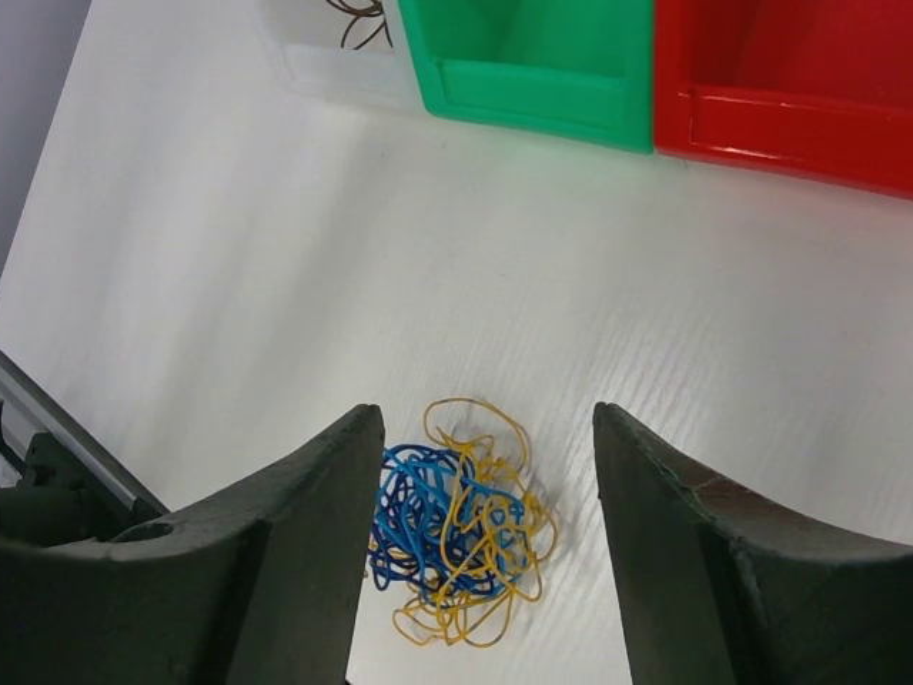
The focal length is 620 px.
To place the white bin located at (323, 70) at the red plastic bin located at (865, 72), which direction across the image would it travel, left or right?

right

From the camera's viewpoint, does the white bin located at (323, 70) sit closer or farther than the red plastic bin located at (865, 72)?

farther

